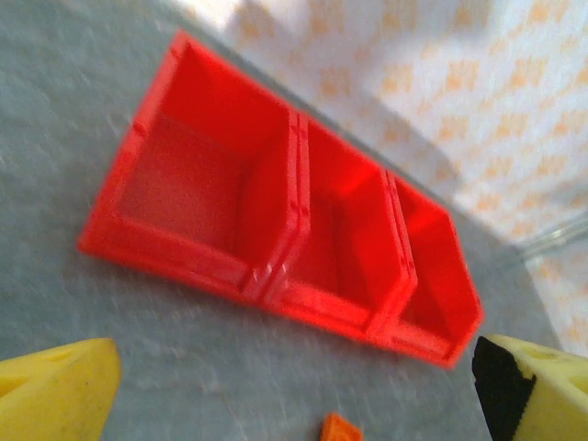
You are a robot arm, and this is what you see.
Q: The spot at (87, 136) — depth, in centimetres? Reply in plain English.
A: Relative to the camera, the spot at (87, 136) sits at a depth of 27 centimeters.
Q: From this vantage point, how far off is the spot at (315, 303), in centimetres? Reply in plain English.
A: The distance from the camera to the spot at (315, 303) is 28 centimeters.
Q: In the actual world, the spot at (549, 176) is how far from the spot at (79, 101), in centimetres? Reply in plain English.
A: The distance from the spot at (549, 176) to the spot at (79, 101) is 78 centimeters.
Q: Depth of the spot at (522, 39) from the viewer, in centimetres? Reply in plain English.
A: The distance from the camera to the spot at (522, 39) is 49 centimeters.
